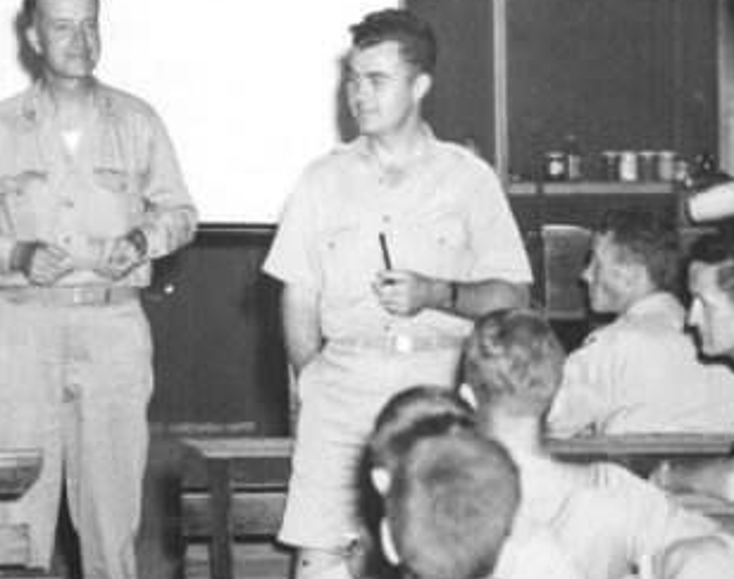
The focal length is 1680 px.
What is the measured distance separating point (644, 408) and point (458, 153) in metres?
0.82

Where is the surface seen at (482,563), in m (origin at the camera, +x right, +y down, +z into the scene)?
(0.15, 0.37, 2.32)

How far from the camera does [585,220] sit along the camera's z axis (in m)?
7.98

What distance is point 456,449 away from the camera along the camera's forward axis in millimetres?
2347

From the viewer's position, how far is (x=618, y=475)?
3293 mm

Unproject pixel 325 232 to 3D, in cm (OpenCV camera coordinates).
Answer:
(-10, -14, 417)

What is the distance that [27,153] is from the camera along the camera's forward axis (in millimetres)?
4537

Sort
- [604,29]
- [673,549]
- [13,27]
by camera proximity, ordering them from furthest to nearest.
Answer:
[604,29] → [13,27] → [673,549]

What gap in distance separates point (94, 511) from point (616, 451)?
137 centimetres

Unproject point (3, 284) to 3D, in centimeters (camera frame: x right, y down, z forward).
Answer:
(-96, -1, 439)

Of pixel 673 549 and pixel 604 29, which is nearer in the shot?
pixel 673 549

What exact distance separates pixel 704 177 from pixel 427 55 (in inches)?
142

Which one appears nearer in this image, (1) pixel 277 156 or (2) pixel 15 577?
(2) pixel 15 577

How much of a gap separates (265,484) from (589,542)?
3.86ft

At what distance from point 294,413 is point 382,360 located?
48 cm

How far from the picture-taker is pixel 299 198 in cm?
419

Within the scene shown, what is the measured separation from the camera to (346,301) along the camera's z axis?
418 cm

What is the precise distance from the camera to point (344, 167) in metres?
4.22

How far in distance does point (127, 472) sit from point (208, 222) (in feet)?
5.59

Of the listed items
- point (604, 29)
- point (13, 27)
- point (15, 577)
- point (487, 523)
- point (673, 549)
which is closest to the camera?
point (487, 523)

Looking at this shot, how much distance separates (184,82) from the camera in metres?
5.88

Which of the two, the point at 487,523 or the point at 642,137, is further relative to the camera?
the point at 642,137

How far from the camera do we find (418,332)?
413cm
